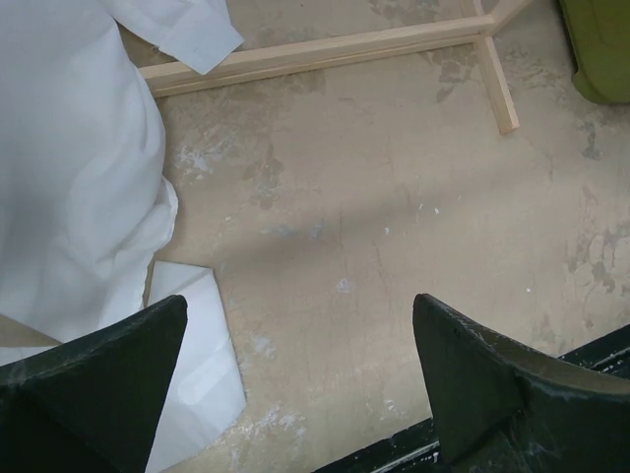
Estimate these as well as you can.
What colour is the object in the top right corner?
It is olive green.
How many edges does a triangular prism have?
Nine edges
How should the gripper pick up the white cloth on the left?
Pinch a loose edge and lift gently
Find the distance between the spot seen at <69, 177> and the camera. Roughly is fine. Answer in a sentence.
It's 34 cm away.
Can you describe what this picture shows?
Two dark gripper fingers are above a worn beige surface with white fabric on the left, a light wooden frame at the top and part of a green object in the corner.
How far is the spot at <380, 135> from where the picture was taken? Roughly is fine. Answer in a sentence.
I'd say 46 cm.
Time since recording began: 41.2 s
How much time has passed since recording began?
41.2 s
